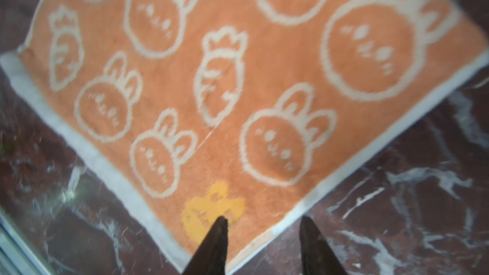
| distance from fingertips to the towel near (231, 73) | 8.9 cm |
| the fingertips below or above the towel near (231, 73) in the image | below |
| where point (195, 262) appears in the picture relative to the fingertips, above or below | below |
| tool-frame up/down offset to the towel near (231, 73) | up 4.9 cm |
